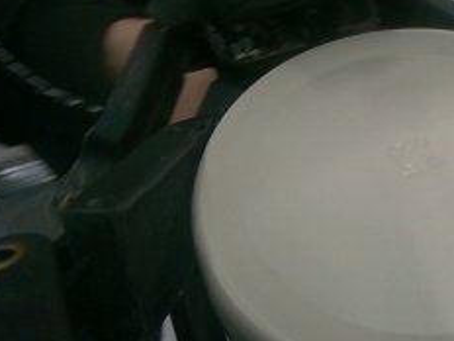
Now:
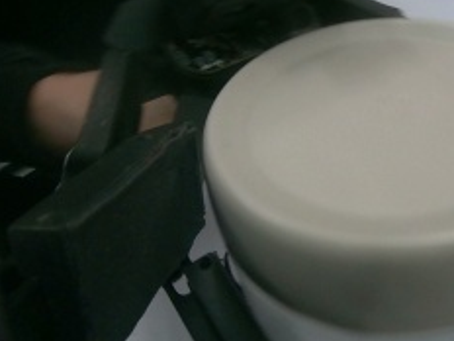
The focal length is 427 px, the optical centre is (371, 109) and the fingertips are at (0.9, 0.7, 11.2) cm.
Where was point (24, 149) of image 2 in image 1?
[99, 87]
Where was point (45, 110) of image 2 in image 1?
[116, 52]
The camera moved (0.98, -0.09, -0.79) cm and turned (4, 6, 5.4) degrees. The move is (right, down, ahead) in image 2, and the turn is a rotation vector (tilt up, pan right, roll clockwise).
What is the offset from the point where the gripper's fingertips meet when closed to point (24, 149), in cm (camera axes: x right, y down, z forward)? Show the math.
In image 1: (99, 87)
Lens distortion: small
With the camera's turn undone = (99, 87) rotated by (-4, -6, -5.4) degrees = (32, 146)
Disparity in x = 32 - 24 = 8 px, too small to triangulate
Depth: about 21.0 cm
Right of the camera: about -17.3 cm
Down from the camera: about 2.0 cm
From the fingertips = (right, down, depth) - fingertips = (-17.3, 2.0, 21.0) - (0.9, 0.7, 11.2) = (-18.2, 1.3, 9.8) cm
Between the fingers? no
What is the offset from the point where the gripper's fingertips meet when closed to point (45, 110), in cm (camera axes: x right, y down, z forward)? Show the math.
In image 1: (116, 52)
Lens distortion: small
With the camera's turn undone = (116, 52) rotated by (-4, -6, -5.4) degrees = (49, 107)
Disparity in x = 49 - 45 = 4 px, too small to triangulate
Depth: about 20.3 cm
Right of the camera = (x - centre x) * depth / focal length = (45 - 371) * 20.3 / 427 = -15.5 cm
Down from the camera = (y - centre y) * depth / focal length = (110 - 109) * 20.3 / 427 = 0.0 cm
From the fingertips = (right, down, depth) - fingertips = (-15.5, 0.0, 20.3) - (0.9, 0.7, 11.2) = (-16.4, -0.7, 9.1) cm
Between the fingers? no
